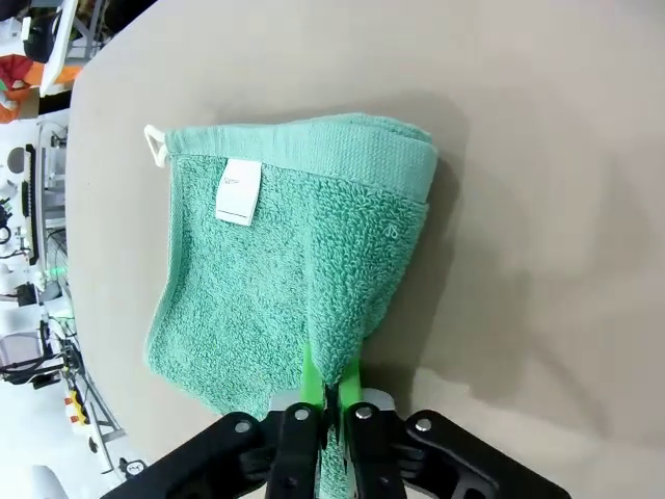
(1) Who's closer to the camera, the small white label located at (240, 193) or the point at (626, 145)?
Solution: The point at (626, 145).
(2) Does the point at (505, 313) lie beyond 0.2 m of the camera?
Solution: No.
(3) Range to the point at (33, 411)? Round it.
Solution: ~2.62 m.
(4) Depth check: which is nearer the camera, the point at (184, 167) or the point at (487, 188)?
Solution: The point at (487, 188).
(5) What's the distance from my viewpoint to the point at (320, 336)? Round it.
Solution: ~0.13 m.
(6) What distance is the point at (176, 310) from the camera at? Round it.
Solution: ~0.21 m.
